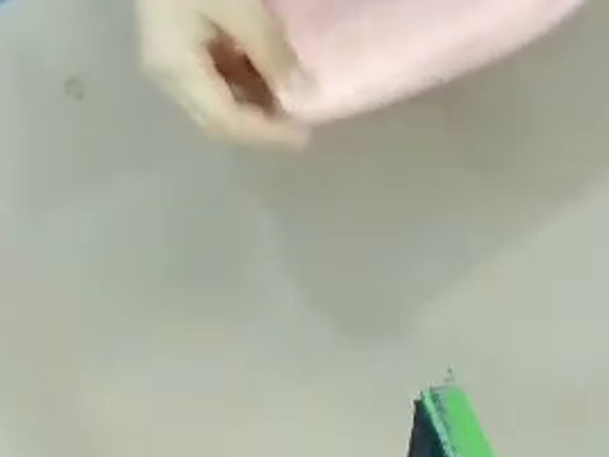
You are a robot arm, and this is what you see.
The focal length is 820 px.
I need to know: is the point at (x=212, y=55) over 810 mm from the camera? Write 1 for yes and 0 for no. 0
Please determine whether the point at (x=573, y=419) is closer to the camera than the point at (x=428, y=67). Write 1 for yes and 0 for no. 0
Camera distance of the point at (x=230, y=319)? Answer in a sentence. It's 630 mm away.
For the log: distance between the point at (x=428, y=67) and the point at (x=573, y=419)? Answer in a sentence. I get 318 mm.
